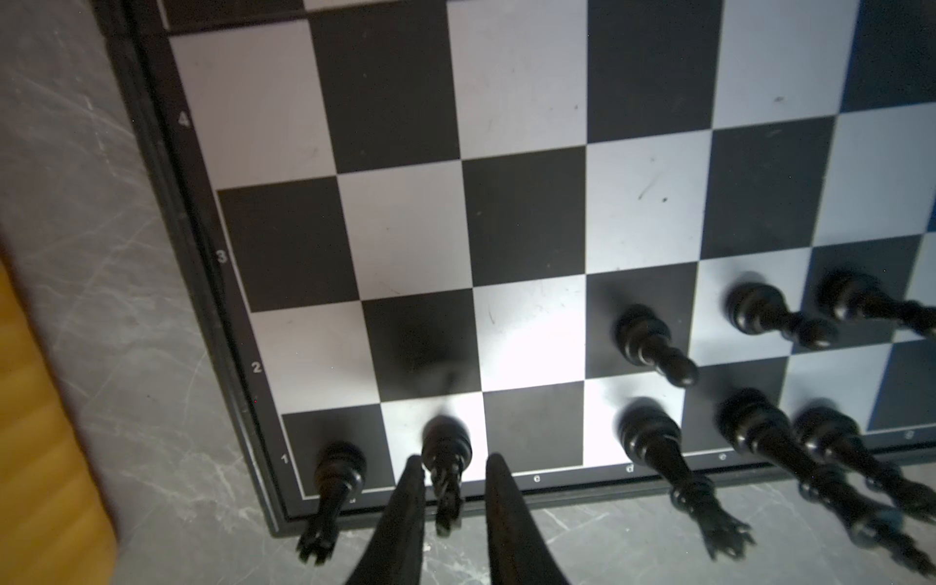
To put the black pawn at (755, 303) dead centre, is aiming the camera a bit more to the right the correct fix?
yes

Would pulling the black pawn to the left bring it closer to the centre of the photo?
yes

